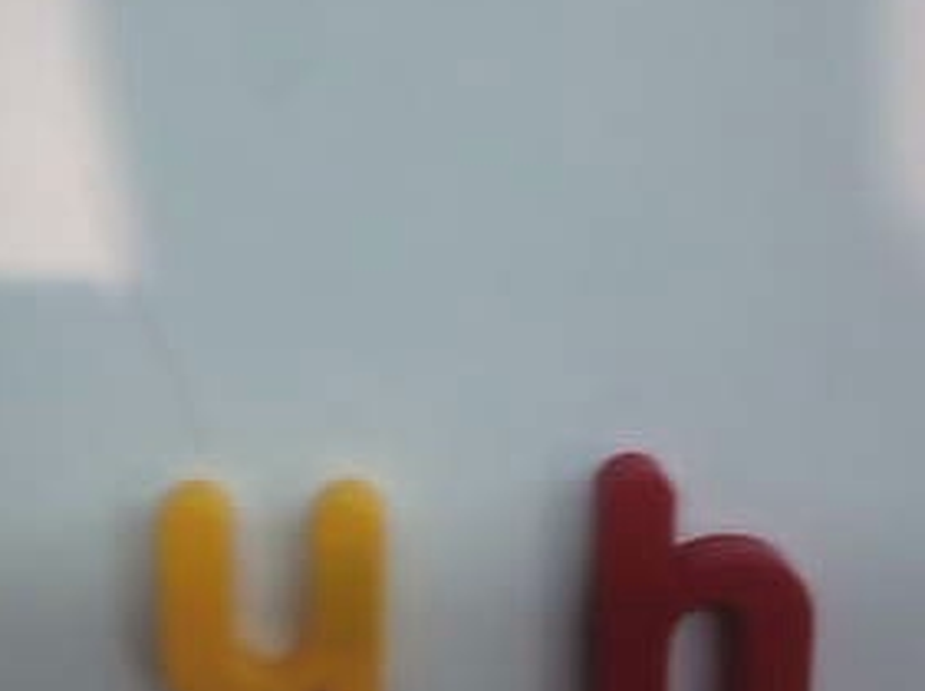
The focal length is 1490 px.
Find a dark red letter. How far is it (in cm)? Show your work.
Location: (653, 577)
Edges: (590, 615), (811, 615)
Apparent span = 811 - 590 = 221 px
Physical span ≈ 2.1 cm
Depth = focal length * physical span / apparent span = 1490 * 2.1 / 221 = 14.2 cm
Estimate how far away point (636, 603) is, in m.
0.14
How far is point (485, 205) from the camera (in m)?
0.14
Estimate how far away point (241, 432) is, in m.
0.15
